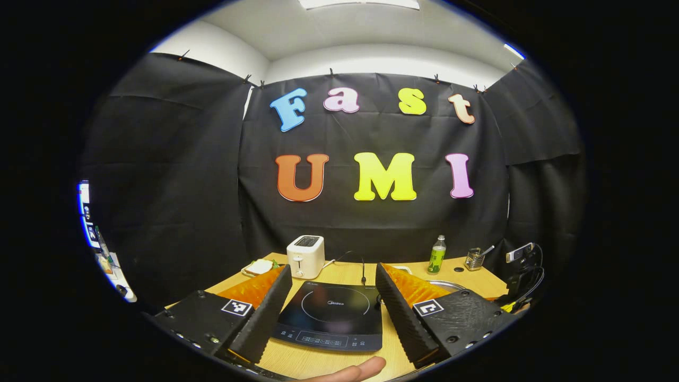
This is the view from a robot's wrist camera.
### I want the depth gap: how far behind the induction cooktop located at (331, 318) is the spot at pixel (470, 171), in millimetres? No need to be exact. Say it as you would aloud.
Four hundred eighty millimetres.

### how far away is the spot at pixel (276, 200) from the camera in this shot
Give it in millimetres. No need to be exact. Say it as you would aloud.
Nine hundred eighteen millimetres.

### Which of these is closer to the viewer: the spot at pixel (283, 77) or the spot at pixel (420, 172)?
The spot at pixel (420, 172).

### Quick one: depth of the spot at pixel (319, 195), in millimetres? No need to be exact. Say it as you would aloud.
Nine hundred thirteen millimetres.

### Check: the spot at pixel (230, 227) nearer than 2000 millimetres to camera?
Yes.

